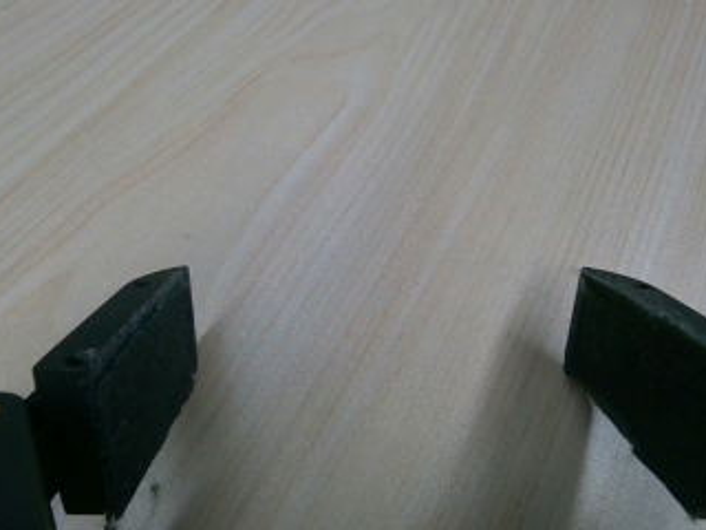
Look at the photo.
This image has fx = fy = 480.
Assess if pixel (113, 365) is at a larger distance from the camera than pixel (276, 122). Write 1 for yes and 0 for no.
0
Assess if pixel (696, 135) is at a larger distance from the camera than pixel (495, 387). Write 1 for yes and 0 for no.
1
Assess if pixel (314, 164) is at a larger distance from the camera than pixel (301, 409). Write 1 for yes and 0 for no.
1
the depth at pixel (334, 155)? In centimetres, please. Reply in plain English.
That's 12.9 centimeters.
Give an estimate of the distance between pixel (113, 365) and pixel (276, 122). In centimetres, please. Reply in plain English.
9.1 centimeters or so.
